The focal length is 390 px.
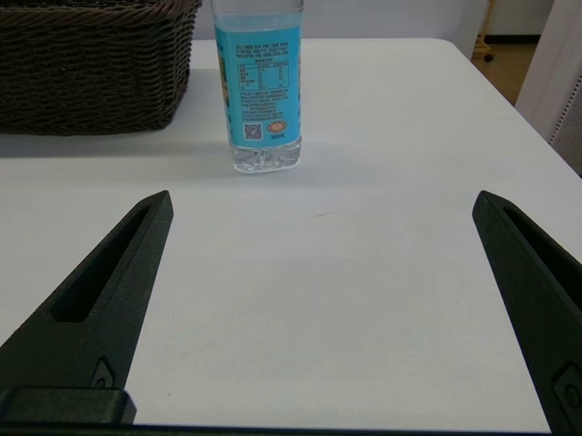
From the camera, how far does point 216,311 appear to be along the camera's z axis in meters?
0.196

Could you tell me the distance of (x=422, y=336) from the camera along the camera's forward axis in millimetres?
183

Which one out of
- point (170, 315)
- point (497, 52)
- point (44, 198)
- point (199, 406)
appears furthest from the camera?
point (497, 52)

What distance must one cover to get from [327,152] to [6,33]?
25.1cm

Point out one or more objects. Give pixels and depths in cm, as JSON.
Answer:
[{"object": "wicker basket", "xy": [42, 67], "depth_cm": 29.5}, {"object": "bottle", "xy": [260, 91], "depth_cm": 25.3}]

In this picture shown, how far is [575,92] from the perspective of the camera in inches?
51.02

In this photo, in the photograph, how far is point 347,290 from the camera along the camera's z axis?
0.676 feet

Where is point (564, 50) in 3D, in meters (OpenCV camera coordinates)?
(0.926, -0.568, 1.332)

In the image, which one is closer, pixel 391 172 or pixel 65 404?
pixel 65 404

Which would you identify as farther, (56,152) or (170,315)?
(56,152)

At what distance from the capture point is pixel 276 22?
0.231 metres

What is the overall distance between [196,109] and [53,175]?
0.491ft

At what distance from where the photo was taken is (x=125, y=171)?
302 mm

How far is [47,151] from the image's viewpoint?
32.9 centimetres

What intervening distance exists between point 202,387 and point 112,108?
0.827 feet

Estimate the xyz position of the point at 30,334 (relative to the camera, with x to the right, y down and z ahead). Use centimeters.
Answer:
(-4.9, 2.2, 7.3)

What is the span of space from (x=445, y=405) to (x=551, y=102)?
1599mm

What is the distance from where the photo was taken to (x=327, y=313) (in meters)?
0.194
